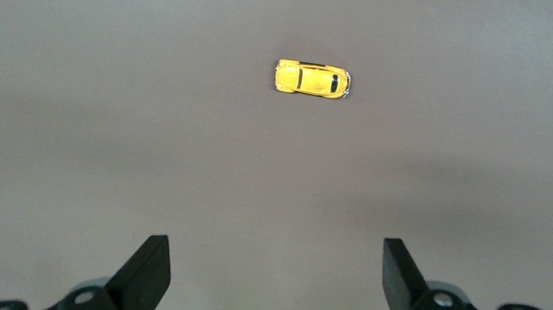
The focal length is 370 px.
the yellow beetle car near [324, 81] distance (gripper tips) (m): 0.368
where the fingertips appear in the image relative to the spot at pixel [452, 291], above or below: above
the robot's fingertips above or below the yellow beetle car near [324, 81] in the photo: below
